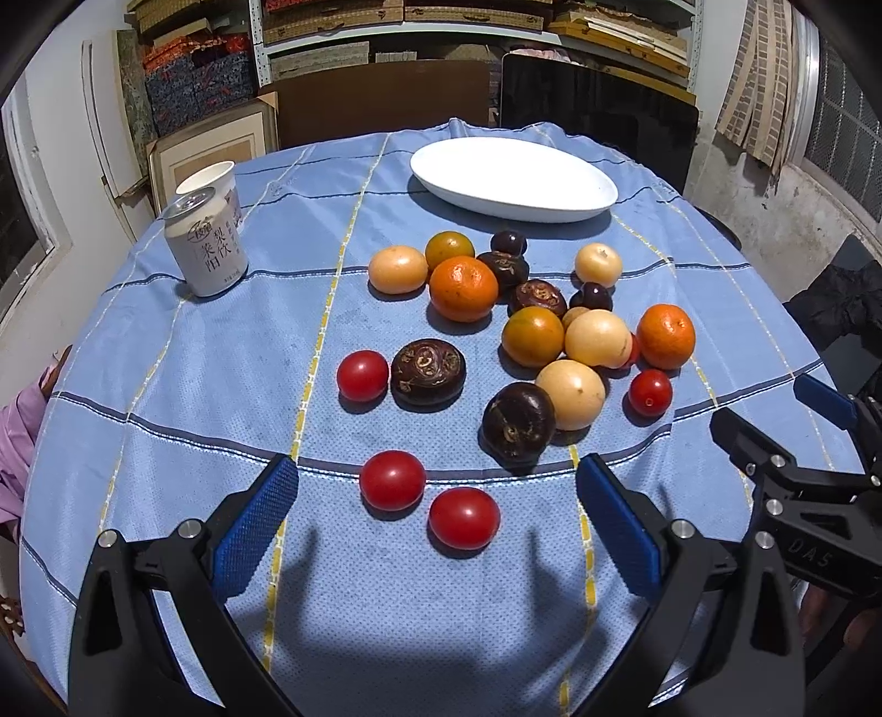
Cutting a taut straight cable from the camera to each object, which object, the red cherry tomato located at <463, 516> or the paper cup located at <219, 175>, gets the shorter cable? The red cherry tomato
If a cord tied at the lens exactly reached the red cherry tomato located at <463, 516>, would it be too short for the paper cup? Yes
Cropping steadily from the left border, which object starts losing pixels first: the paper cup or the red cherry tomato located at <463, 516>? The paper cup
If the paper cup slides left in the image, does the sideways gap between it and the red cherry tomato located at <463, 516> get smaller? No
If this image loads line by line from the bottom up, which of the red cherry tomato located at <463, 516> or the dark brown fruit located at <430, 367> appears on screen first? The red cherry tomato
